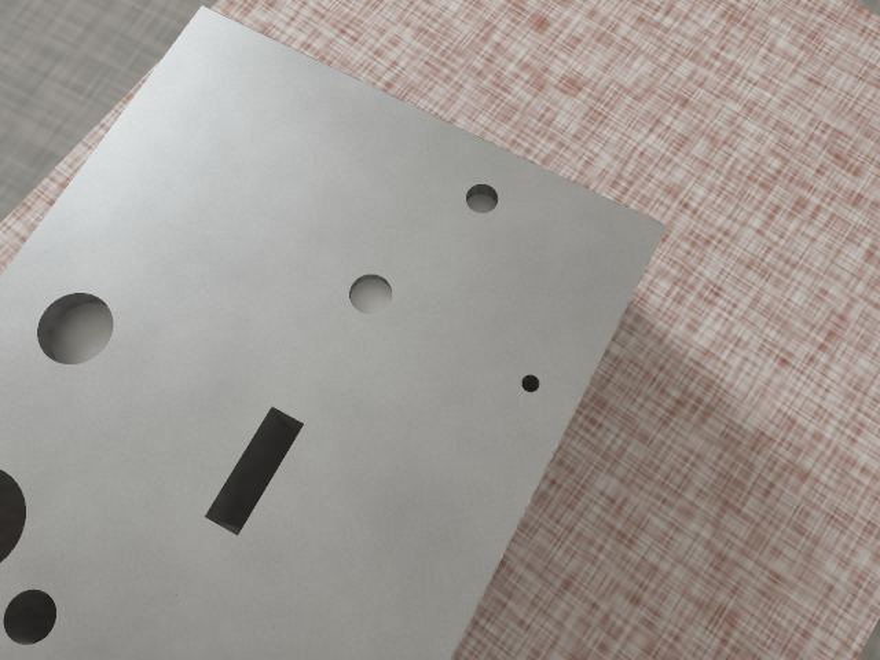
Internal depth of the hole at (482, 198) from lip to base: 0.7 centimeters
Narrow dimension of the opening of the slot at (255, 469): 1.0 centimeters
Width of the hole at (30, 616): 1.3 centimeters
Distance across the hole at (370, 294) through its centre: 1.2 centimeters
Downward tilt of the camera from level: 73°
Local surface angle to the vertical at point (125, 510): 90°
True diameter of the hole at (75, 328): 2.1 centimeters
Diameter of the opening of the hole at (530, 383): 0.5 centimeters
